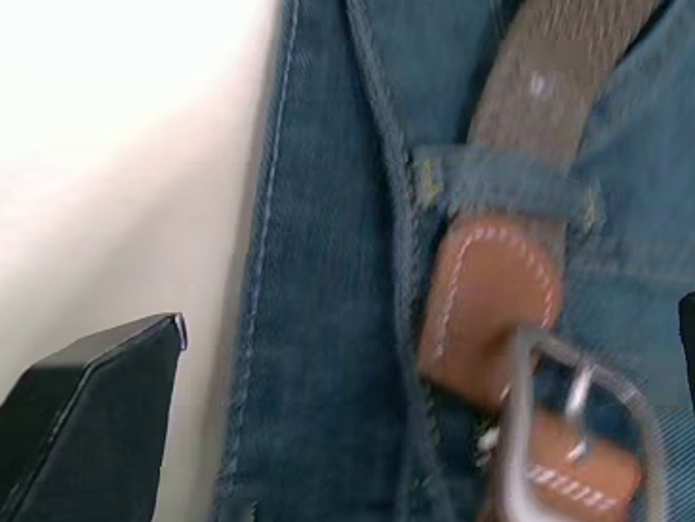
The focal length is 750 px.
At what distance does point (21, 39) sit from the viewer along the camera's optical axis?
0.578 feet

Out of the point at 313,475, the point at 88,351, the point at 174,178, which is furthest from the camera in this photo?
the point at 174,178

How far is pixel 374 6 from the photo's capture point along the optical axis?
178mm

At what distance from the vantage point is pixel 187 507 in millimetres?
150

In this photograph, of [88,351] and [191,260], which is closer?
[88,351]

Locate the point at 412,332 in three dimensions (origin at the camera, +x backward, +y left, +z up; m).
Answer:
(-0.151, -0.013, -0.014)

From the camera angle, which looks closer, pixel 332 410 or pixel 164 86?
pixel 332 410

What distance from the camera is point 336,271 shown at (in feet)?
0.521

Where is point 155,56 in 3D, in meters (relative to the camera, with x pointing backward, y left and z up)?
(-0.180, 0.045, 0.049)

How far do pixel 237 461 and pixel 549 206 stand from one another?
8.7 cm

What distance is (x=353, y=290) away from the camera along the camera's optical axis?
158mm

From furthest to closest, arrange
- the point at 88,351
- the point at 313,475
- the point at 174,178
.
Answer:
1. the point at 174,178
2. the point at 313,475
3. the point at 88,351

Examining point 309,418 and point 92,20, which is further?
point 92,20

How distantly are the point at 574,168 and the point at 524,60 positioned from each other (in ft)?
0.096

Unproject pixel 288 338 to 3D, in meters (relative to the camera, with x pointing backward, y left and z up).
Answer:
(-0.154, 0.012, -0.016)

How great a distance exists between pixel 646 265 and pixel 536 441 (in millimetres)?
64

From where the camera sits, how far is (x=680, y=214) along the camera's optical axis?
18.7 centimetres

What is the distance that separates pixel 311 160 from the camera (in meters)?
0.167

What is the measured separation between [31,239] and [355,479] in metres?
0.084

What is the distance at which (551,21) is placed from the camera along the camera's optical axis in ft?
0.570

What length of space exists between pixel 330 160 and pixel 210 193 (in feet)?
0.092

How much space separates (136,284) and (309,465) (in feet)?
0.175

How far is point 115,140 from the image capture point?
0.172 meters
